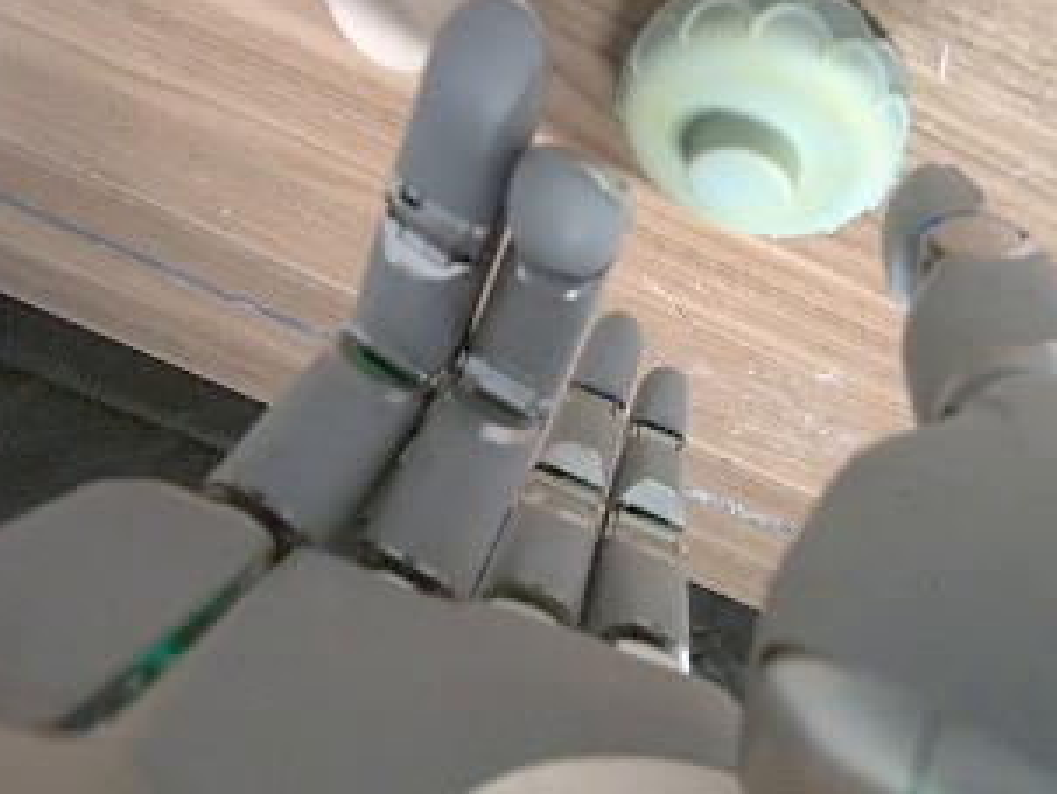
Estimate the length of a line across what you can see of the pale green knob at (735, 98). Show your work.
Real size ≈ 6.1 cm
Edges: (621, 70), (906, 141)
Size in pixels = √((906 - 621)² + (141 - 70)²) = 294 px
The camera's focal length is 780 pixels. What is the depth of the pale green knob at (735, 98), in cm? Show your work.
Depth = focal length × real size / size in pixels = 780 × 6.1 / 294 = 16.2 cm
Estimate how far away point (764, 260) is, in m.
0.239
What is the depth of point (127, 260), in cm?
45.8
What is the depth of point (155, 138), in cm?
31.0
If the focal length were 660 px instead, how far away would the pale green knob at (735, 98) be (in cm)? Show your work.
Depth = focal length × real size / size in pixels = 660 × 6.1 / 294 = 13.7 cm
